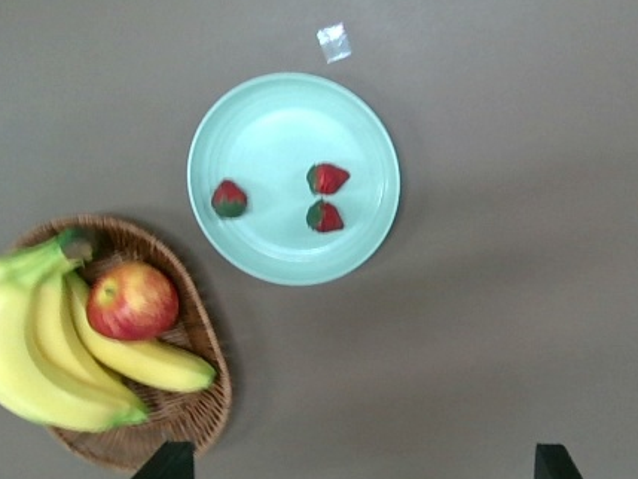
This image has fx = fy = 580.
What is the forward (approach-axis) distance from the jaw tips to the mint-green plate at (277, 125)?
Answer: Approx. 39.3cm.
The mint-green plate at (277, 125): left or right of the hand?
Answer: I'm going with left.
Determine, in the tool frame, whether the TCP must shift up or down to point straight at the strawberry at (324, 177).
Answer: It's up in the gripper's frame.
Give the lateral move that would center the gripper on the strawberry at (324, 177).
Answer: 6.3cm left, roughly.
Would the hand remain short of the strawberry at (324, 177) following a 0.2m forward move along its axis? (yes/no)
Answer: Yes.
